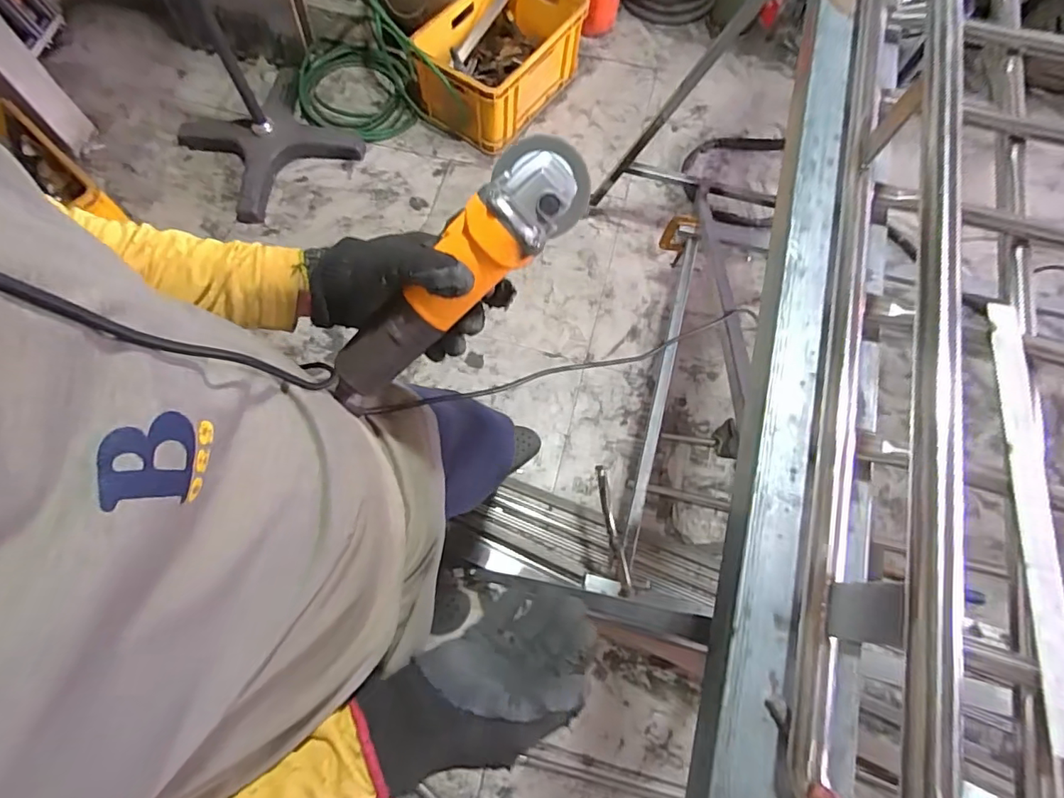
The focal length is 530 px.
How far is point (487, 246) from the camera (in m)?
0.42
